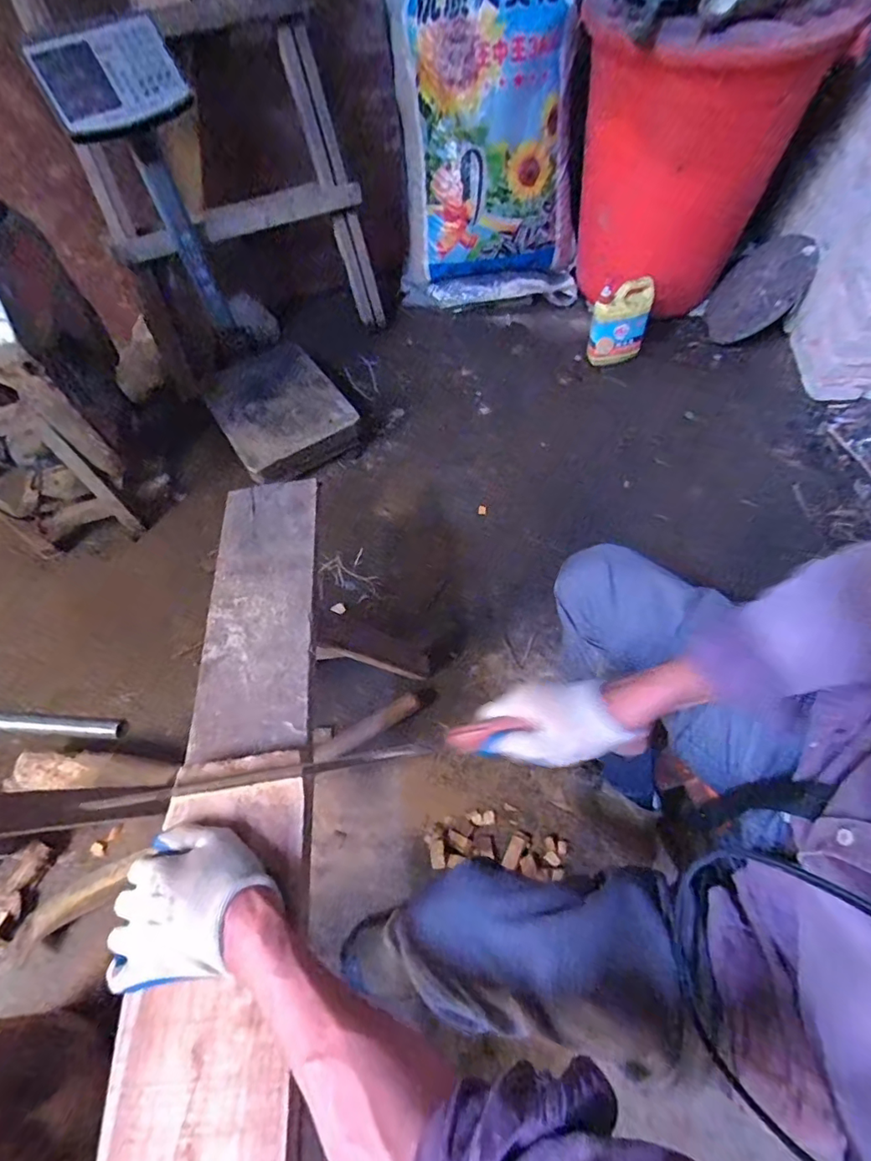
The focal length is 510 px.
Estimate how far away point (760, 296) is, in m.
1.303
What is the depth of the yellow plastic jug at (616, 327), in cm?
138.5
